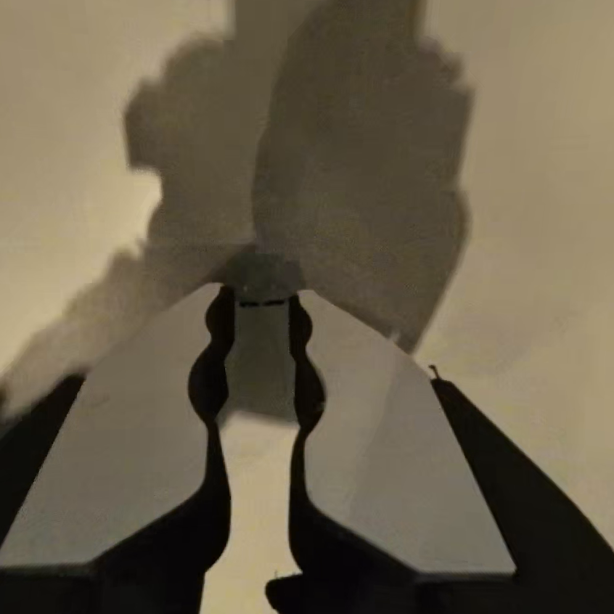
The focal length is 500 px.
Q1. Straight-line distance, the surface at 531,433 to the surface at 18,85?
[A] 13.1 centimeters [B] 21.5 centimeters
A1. B

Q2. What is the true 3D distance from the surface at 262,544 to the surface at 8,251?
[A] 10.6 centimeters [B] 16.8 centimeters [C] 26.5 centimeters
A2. B

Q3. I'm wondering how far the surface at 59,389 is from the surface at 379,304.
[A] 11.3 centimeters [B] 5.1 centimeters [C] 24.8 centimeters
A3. A

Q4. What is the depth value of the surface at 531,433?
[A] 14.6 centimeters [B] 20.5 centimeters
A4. B

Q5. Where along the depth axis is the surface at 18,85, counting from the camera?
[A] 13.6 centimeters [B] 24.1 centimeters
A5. A

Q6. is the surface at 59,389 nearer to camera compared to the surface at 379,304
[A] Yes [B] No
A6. A

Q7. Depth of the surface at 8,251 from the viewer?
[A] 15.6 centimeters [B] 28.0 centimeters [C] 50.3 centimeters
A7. A

